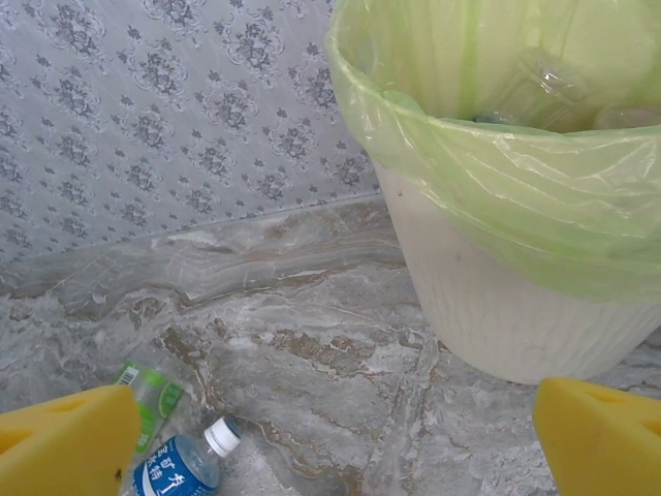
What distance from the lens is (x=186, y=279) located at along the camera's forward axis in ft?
1.849

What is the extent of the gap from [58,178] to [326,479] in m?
0.538

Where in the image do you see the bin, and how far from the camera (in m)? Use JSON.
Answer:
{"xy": [516, 300], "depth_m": 0.237}

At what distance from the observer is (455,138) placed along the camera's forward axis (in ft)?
0.518

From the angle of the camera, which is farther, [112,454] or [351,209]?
[351,209]

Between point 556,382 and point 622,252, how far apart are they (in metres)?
0.094

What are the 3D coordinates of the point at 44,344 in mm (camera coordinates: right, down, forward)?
(-402, 135, 559)

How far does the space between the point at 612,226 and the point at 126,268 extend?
2.059 ft

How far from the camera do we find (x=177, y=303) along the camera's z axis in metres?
0.542

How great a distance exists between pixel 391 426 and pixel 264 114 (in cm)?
37.5

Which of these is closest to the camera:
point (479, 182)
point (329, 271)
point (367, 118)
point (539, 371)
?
point (479, 182)

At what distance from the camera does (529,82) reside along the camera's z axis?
0.364 meters

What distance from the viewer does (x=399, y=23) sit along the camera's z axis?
0.295m

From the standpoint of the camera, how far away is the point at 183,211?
2.042ft

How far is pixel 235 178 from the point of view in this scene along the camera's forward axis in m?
0.571

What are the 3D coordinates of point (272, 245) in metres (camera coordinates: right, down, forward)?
(-0.083, -0.004, 0.560)

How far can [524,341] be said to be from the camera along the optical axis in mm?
288

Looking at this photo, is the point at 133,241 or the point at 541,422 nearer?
the point at 541,422
